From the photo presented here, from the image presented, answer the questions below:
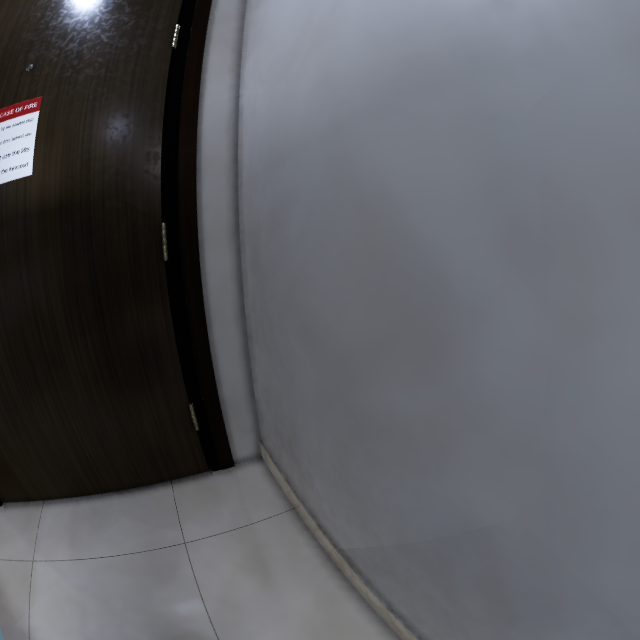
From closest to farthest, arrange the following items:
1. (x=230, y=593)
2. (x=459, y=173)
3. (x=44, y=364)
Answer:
1. (x=459, y=173)
2. (x=230, y=593)
3. (x=44, y=364)

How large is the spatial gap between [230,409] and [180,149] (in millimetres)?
866

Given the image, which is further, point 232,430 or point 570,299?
point 232,430

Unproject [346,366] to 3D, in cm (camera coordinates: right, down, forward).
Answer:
(4.0, 7.1, 44.0)

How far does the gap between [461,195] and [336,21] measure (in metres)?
0.374

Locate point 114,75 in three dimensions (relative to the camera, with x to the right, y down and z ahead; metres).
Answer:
(-0.609, -0.725, 0.488)

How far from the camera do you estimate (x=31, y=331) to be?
22.03 inches

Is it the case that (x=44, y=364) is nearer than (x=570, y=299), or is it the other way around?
(x=570, y=299)

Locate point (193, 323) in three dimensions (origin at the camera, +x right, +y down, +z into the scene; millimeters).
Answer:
(-384, 11, 829)

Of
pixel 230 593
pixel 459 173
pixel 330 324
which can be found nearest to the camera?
pixel 459 173

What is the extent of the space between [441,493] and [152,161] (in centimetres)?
97.7

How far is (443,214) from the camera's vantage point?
9.65 inches

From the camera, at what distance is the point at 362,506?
0.464 metres

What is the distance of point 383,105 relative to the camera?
0.270m

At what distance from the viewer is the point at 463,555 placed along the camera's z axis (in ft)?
0.843

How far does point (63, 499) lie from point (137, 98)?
143.1cm

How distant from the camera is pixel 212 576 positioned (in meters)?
0.554

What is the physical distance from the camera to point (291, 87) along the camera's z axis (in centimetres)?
43.6

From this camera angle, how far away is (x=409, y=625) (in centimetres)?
36.2

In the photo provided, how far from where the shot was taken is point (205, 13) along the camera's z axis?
0.530 metres

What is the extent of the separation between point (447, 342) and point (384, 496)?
0.954ft

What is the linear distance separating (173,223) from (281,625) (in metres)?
1.119

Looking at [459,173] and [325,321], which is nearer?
[459,173]
